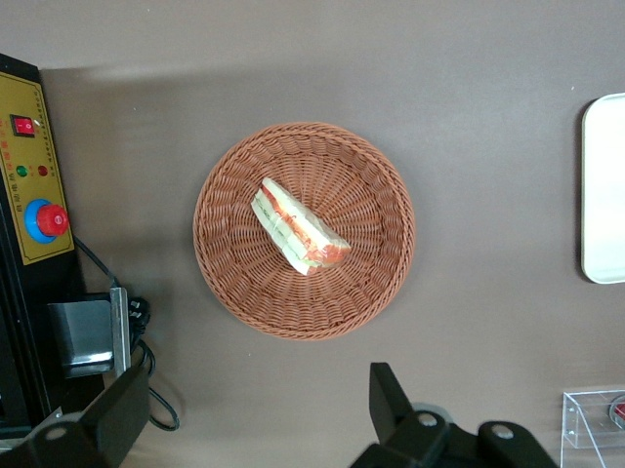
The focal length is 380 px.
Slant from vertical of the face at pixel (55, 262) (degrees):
4
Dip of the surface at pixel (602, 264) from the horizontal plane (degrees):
1
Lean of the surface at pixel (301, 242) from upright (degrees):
49
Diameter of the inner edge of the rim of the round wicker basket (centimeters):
27.4
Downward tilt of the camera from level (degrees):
80
